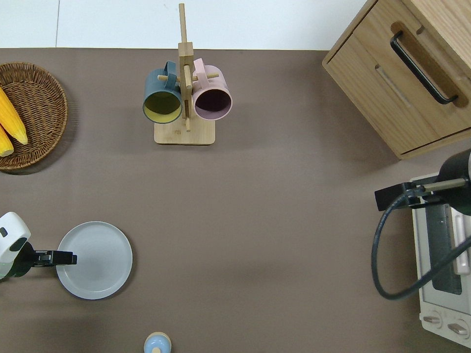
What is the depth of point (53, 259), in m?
0.693
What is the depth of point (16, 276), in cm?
67.0
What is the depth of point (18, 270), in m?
0.657
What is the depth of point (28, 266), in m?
0.675
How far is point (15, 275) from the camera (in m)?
0.664
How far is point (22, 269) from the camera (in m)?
0.666
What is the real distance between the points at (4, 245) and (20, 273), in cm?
9.1
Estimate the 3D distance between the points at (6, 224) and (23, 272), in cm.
11.2
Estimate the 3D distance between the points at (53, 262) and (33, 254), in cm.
4.2
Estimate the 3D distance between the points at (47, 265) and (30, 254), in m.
0.058
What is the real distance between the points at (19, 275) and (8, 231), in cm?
11.2
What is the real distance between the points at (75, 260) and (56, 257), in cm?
7.6
